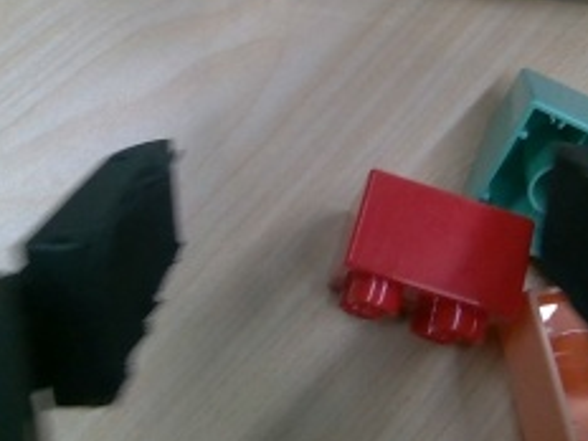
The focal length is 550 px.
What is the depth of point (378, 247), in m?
0.098
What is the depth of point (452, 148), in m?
0.139
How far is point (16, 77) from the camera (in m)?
0.139
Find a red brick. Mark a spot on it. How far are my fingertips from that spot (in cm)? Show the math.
Where the fingertips would meet: at (358, 186), depth ≈ 11.4 cm
Red brick: at (434, 249), depth ≈ 9.9 cm
Forward = object depth − fingertip depth = 9.9 − 11.4 = -1.5 cm
Right of the fingertips ≈ 1.3 cm
Down from the fingertips ≈ 1.0 cm
Total distance = √(forward² + right² + down²) = √((-1.5)² + 1.3² + 1.0²) = 2.2 cm
